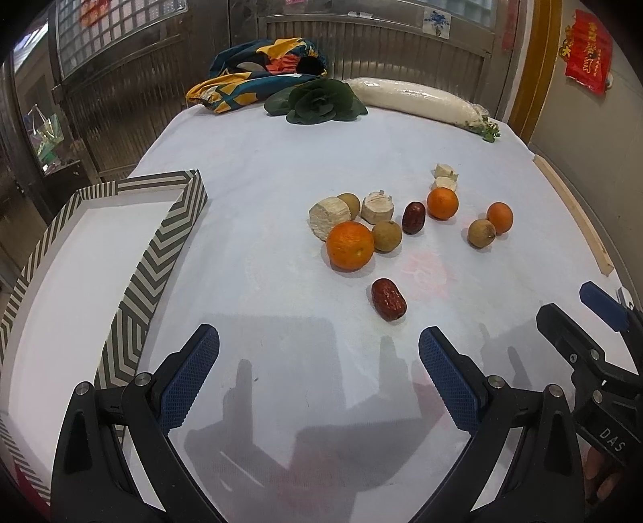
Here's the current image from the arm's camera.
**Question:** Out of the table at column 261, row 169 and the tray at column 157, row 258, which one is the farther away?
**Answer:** table

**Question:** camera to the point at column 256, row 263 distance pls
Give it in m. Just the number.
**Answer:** 0.185

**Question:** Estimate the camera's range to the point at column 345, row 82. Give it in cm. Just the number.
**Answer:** 37.9

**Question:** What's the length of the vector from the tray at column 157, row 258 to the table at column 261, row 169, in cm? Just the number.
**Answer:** 16.1

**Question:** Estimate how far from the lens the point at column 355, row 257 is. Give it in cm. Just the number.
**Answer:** 16.5

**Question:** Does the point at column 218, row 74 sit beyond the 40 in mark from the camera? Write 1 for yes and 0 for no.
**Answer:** 0

